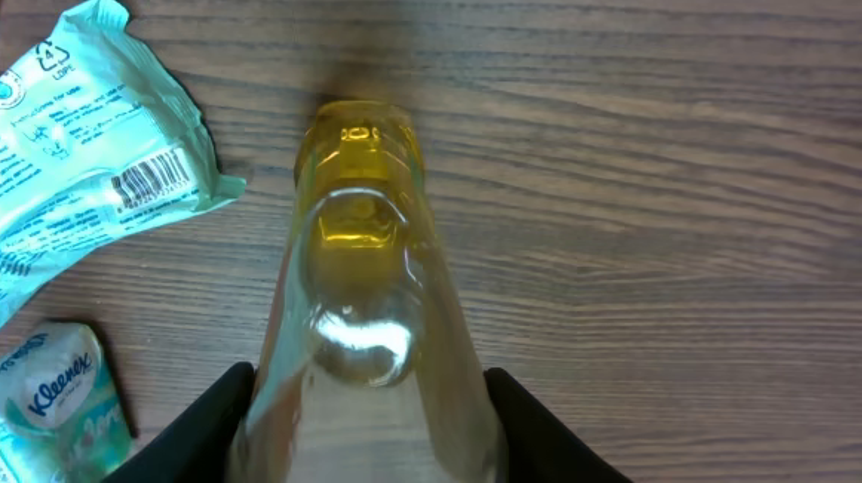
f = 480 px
If something moved straight from the lens to each object at the same pace, which trip, to the barcode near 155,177 or the bottle near 373,411, would be quicker?
Answer: the bottle
Suppose a laser rangefinder on the camera measures both. Which reflection returns later, the teal packet near 68,165 or the bottle near 373,411?
Answer: the teal packet
After turning the printed photo 360 degrees, which side of the bottle near 373,411 is the barcode on, right or left?
Answer: left
To narrow the gap between the bottle near 373,411 and the teal packet near 68,165 by nudging only the teal packet near 68,165, which side of the teal packet near 68,165 do you touch, right or left, in the camera's view?
Answer: left
If the teal packet near 68,165 were pushed to the right in the image, would it end up nearer the photo's centre?
Answer: yes
To tow the barcode closer to the centre of the photo, which side of it should the rope be tied to, left or right?
Answer: right
